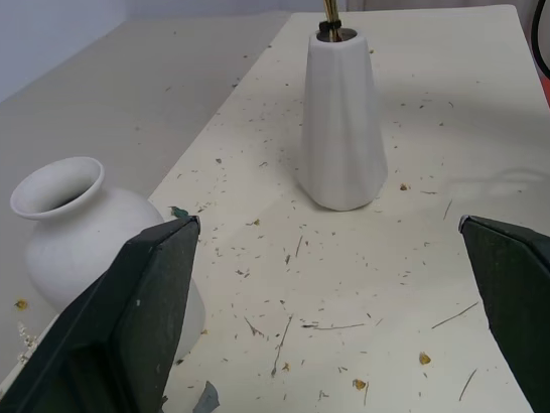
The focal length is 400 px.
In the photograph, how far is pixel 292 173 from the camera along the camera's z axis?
40.7 cm

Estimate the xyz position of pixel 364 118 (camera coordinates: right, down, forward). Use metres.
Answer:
(0.069, -0.068, 0.303)

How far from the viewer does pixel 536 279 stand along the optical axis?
7.2 cm

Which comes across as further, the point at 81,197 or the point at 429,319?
the point at 429,319

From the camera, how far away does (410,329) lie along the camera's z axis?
10.43 inches

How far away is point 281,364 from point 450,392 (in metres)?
0.106

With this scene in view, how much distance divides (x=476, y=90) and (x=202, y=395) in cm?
44.6

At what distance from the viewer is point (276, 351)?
10.73 inches

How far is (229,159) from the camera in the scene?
0.445 m

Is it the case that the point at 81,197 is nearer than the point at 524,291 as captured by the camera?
No

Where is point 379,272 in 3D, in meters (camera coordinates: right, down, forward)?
(0.081, 0.051, 0.303)

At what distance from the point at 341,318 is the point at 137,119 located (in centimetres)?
40.9

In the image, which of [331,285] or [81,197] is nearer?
[81,197]

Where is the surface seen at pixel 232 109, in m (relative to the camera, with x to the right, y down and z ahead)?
(-0.056, -0.129, 0.528)

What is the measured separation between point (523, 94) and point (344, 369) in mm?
392

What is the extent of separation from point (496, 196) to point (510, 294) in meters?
0.295

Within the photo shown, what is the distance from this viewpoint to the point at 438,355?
24.9cm

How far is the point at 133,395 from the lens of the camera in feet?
0.222

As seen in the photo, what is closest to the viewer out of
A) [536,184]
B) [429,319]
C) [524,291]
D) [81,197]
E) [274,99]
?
[524,291]

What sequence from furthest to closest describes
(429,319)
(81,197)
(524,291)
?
(429,319), (81,197), (524,291)

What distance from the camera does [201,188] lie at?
415mm

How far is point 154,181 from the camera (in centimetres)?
43.8

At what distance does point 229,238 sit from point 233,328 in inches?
3.56
